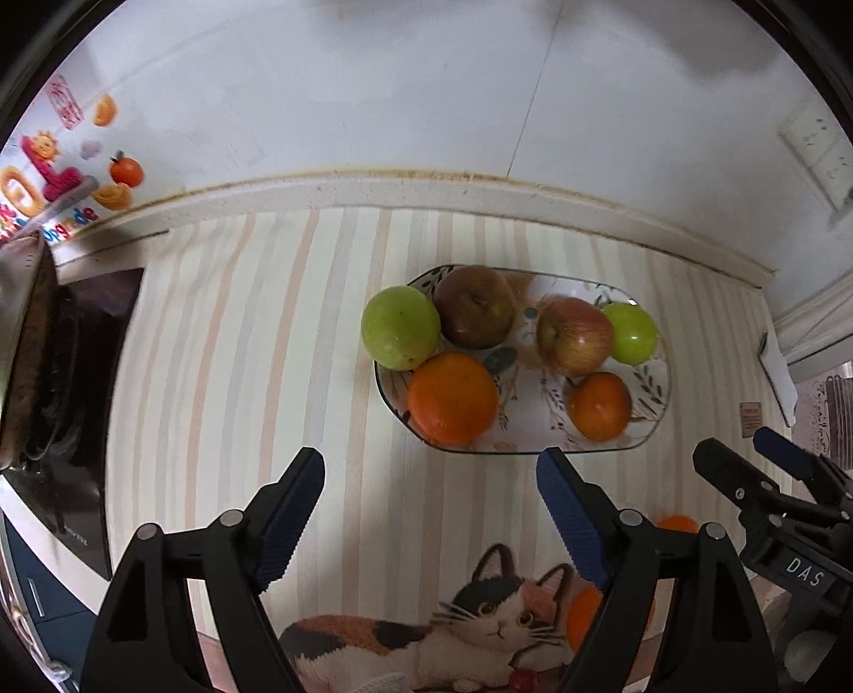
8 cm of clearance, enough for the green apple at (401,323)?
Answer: yep
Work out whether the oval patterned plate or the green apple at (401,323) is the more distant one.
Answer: the oval patterned plate
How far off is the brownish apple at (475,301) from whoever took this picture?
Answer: approx. 22.7 cm
